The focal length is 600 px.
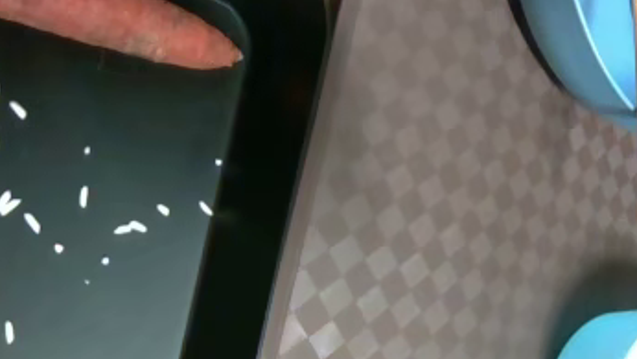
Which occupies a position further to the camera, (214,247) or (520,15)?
(520,15)

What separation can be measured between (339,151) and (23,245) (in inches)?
4.45

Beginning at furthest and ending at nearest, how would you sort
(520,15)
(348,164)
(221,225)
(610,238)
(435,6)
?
(610,238) > (520,15) > (435,6) > (348,164) > (221,225)

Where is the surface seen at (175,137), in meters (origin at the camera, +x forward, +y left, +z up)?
(0.203, 0.046, 0.014)

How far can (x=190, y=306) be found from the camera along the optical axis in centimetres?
20.3

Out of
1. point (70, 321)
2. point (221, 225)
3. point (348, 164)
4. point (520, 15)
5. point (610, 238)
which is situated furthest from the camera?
point (610, 238)

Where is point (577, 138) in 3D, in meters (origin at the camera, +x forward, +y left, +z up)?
(0.306, -0.136, 0.021)

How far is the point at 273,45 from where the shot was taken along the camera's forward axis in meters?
0.21

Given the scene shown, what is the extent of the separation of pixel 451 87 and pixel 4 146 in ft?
0.57

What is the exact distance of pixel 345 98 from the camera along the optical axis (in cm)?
23.6

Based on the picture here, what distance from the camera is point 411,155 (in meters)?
0.25

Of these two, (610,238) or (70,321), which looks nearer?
(70,321)

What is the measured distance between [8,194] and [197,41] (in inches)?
2.79

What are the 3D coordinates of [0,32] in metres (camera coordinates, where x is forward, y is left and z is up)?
(0.180, 0.089, 0.041)

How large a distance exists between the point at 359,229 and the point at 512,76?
0.11m

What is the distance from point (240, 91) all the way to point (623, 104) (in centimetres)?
16.6

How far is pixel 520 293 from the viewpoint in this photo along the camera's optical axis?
284 mm

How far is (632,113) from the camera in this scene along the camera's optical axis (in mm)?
258

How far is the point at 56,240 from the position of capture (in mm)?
185

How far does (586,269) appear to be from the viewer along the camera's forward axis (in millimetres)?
309

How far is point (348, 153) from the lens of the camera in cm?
23.7

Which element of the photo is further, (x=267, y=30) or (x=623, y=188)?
(x=623, y=188)

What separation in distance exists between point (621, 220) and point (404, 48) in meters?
0.17
